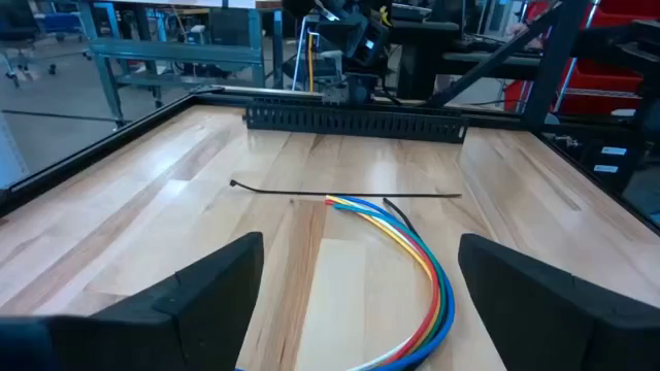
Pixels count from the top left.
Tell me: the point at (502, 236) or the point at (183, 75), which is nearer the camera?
the point at (502, 236)
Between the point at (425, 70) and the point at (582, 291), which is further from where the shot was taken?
the point at (425, 70)
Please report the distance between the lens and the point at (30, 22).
138.6 inches
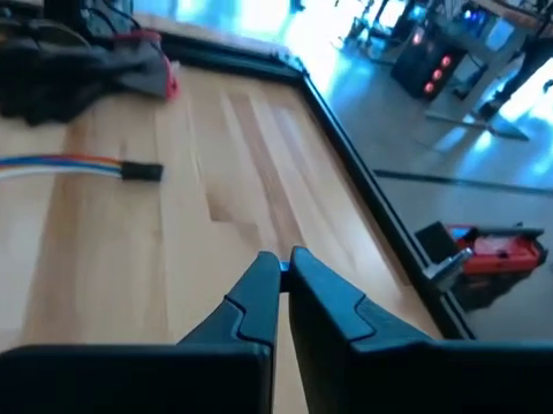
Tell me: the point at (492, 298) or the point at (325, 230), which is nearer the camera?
the point at (325, 230)
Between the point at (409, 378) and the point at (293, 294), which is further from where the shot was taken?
the point at (293, 294)
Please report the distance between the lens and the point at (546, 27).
81.1 inches
